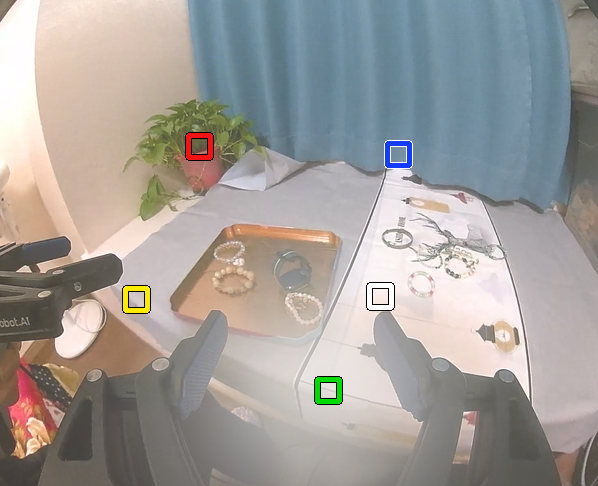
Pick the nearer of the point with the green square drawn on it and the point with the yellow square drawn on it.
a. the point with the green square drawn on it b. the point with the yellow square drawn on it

a

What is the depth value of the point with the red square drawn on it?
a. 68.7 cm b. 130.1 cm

a

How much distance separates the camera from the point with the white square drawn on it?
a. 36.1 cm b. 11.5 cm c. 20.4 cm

a

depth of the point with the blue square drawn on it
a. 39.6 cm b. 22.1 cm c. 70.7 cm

c

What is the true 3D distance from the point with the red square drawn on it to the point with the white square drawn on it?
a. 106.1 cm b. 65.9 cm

b

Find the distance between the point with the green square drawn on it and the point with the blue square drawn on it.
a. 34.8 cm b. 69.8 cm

b

